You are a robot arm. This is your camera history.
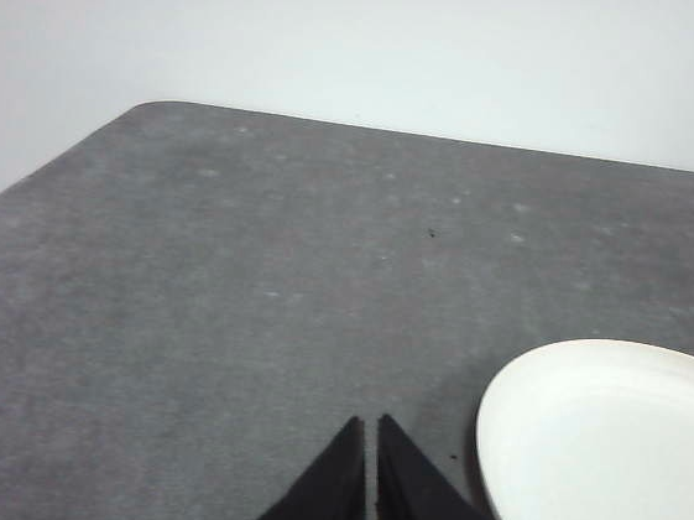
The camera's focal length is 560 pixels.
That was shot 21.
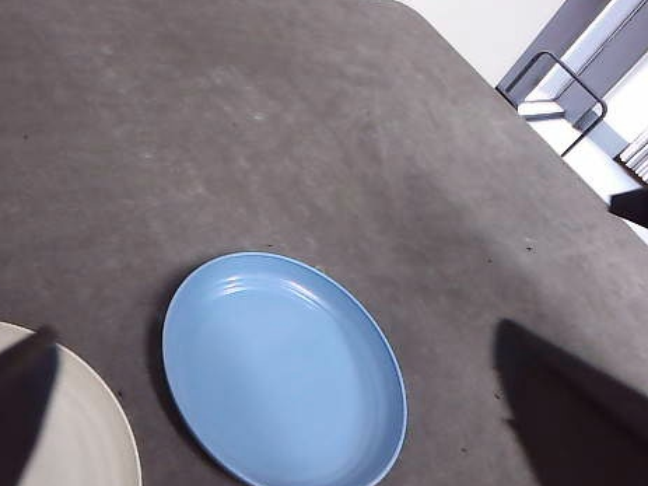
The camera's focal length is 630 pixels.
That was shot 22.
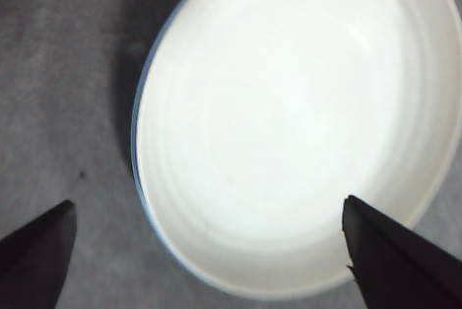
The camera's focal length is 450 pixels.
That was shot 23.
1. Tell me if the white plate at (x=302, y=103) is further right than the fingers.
Yep
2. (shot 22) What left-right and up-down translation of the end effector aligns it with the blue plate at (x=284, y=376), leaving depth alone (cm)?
0.3 centimetres right, 23.2 centimetres down
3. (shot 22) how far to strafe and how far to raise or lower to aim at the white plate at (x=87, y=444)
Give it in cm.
11.7 centimetres left, 20.9 centimetres down
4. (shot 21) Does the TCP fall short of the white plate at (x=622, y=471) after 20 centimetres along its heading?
Nope
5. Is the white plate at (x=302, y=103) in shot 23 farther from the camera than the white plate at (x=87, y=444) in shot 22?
Nope
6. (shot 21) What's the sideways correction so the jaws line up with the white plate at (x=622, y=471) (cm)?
12.5 centimetres right
